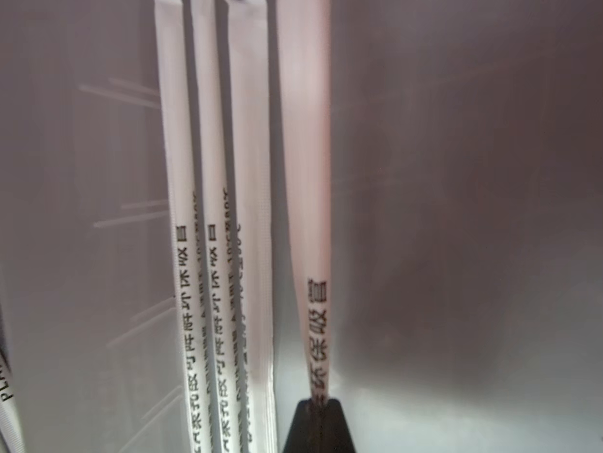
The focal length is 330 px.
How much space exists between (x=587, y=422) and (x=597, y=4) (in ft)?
0.342

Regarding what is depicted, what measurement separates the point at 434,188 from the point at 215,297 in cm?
8.2

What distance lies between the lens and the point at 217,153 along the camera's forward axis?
4.40 inches

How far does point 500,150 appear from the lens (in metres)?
0.087

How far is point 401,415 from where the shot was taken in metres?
0.109

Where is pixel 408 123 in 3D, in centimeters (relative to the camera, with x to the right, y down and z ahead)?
(3.1, -2.8, 9.4)

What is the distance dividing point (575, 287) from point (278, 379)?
0.099m

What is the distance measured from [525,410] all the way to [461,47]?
10.0 centimetres

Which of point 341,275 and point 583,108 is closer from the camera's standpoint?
point 583,108

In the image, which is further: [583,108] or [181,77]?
[181,77]

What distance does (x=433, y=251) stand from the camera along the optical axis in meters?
0.098

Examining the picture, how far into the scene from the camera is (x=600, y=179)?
81 millimetres

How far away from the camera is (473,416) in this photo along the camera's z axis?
100 mm

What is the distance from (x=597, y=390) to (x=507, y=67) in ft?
0.287

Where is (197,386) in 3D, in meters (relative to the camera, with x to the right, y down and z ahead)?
(-0.040, 0.057, 0.125)

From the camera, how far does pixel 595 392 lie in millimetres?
87

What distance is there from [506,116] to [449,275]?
1.73 inches

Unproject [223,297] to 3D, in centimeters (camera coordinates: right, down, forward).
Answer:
(-2.8, 2.4, 11.9)

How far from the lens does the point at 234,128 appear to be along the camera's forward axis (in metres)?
0.109

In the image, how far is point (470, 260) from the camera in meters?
0.094

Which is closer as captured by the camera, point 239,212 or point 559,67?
point 559,67
